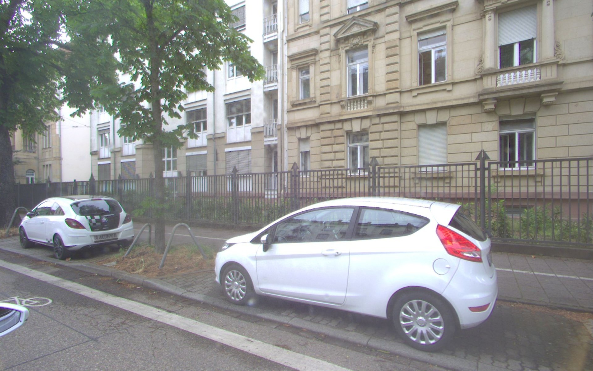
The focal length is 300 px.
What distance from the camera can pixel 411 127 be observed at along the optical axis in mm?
13342

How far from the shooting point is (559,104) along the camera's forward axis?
423 inches

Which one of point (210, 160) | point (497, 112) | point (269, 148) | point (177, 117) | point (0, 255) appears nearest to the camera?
point (177, 117)

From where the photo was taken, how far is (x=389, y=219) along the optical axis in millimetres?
4182

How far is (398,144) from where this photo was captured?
44.2 ft

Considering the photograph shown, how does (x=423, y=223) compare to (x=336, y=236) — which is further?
(x=336, y=236)

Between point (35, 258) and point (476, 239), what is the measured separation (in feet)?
30.7

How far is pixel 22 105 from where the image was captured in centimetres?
1277

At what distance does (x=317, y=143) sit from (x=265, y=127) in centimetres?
361

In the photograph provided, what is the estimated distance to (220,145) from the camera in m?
19.5

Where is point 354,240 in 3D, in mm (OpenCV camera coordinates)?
(942, 766, 4953)

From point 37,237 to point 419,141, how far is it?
45.5 ft

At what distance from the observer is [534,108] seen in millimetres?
11097

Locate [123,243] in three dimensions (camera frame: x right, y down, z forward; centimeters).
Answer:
(-491, 142, 860)

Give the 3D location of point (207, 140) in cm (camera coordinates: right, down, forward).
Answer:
(-605, -327, 2040)

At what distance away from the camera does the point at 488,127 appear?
11.8 m

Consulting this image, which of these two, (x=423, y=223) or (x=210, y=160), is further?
(x=210, y=160)

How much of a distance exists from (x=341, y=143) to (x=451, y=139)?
483 centimetres

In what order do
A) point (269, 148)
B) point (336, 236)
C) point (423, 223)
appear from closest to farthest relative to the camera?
point (423, 223) < point (336, 236) < point (269, 148)

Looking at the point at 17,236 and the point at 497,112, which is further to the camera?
the point at 497,112

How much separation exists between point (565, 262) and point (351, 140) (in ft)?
34.3

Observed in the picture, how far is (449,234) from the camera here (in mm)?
3022

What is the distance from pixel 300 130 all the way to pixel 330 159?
2480 mm
